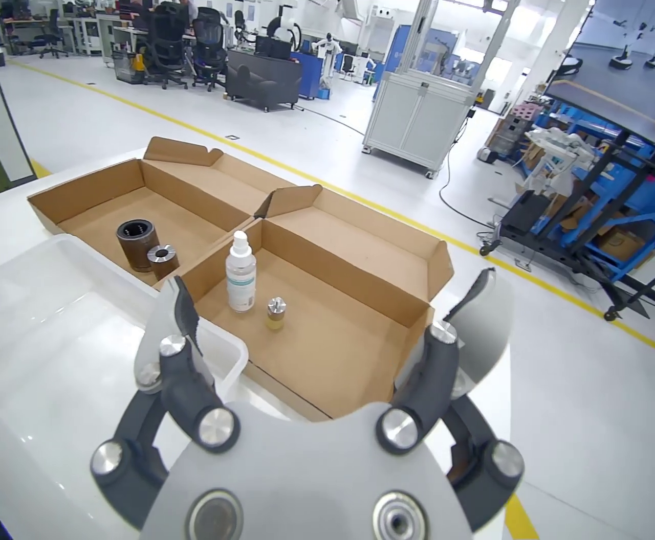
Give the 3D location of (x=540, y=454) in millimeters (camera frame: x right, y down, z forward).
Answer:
(846, 749, 847)

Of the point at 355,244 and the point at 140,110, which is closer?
the point at 355,244

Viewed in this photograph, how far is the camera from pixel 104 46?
358.6 cm

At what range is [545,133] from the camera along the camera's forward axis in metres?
1.969

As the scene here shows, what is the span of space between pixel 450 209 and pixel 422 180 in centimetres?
52.0

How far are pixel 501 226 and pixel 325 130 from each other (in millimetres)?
2264

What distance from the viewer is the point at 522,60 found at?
4019 mm

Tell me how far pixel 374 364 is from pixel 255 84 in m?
3.664

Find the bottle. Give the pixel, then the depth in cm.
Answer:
(241, 272), 31.8 cm

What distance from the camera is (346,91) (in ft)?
17.029

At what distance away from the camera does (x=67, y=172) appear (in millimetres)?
538

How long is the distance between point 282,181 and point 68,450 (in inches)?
24.14

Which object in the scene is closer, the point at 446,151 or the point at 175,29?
the point at 446,151

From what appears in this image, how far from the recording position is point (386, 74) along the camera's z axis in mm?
2122

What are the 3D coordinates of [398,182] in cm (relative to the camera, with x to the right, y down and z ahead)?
(74.2, -74.9, 233.1)

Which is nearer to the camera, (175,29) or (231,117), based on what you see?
(231,117)

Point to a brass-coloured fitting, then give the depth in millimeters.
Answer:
(275, 311), 338 millimeters

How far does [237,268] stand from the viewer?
0.313m

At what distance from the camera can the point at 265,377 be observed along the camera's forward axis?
272mm
